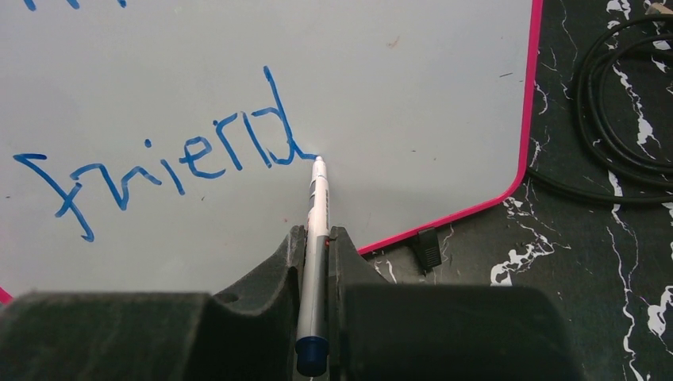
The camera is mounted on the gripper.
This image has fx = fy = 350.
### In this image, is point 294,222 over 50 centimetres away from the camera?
No

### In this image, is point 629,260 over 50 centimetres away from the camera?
No

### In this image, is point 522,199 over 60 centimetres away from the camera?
No

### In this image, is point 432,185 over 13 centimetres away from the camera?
Yes

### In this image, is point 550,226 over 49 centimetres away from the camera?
No

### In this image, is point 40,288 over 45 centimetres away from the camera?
No

